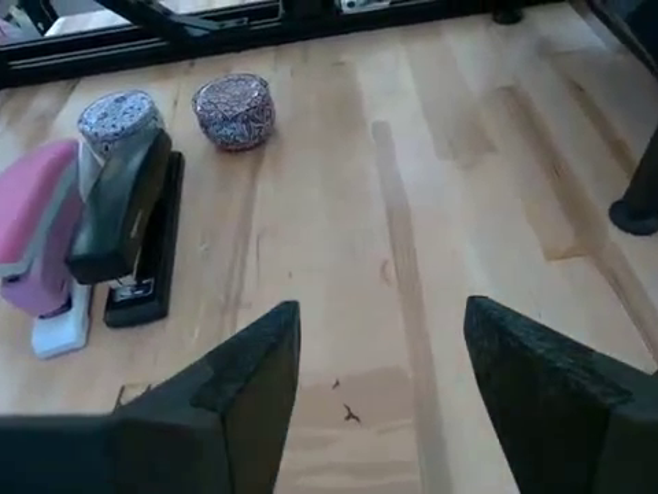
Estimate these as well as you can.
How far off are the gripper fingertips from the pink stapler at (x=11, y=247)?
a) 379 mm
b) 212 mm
b
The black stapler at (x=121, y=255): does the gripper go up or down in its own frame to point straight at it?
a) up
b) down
b
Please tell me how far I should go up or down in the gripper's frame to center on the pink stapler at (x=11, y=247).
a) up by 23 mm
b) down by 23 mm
b
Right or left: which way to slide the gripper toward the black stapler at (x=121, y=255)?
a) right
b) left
b
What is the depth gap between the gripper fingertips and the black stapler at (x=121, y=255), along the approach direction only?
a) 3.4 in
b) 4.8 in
b
